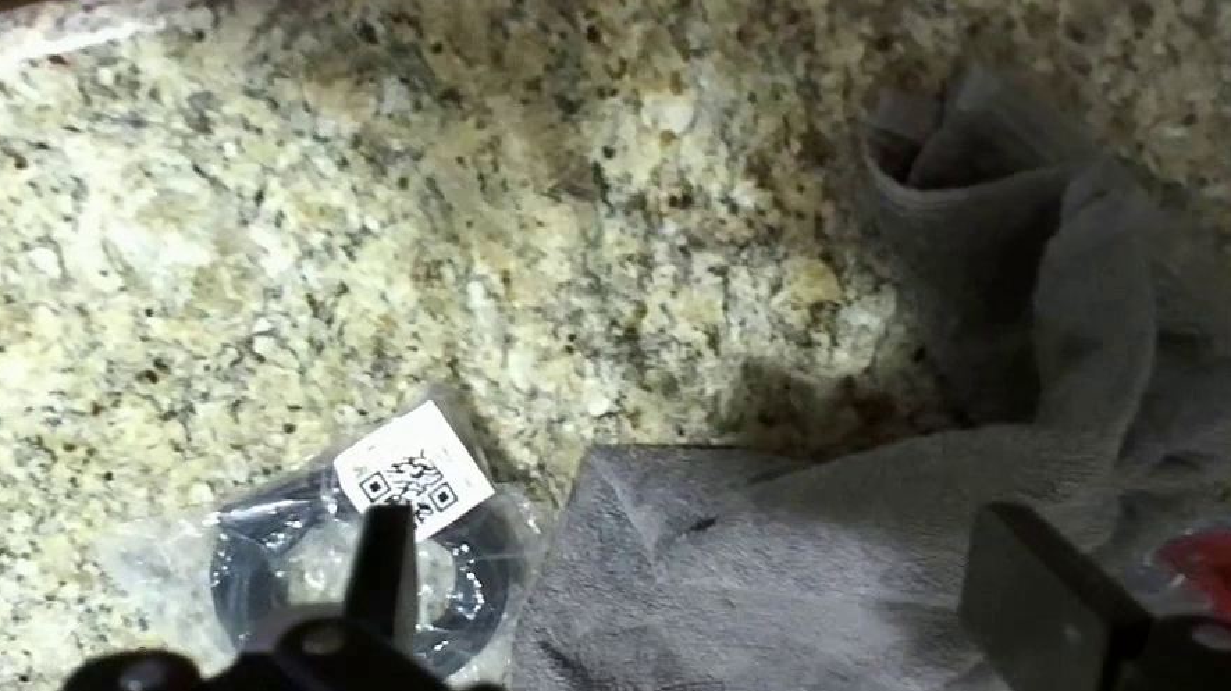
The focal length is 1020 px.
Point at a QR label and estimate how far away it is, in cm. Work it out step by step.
Position in the image: (411, 466)
Edges: (361, 511), (462, 444)
Size in pixels = sqrt((462 - 361)**2 + (511 - 444)**2) = 121 px
Actual size ~ 4.9 cm
Distance from the camera = focal length * actual size / size in pixels = 1020 * 4.9 / 121 = 41.3 cm
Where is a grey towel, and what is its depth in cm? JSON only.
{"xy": [767, 570], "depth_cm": 38.3}
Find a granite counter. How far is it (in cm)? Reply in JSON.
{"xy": [29, 264], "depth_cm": 39.7}
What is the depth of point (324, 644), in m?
0.114
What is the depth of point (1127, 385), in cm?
36.7
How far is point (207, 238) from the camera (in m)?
0.399
